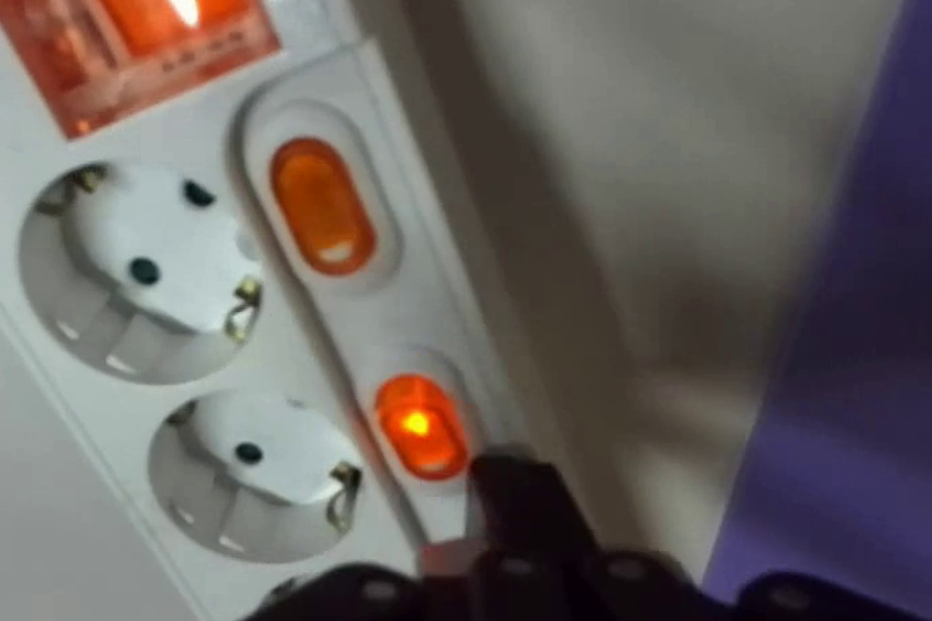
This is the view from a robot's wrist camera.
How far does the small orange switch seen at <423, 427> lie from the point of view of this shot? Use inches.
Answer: 6.6
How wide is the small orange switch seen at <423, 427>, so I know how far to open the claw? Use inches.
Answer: 0.5
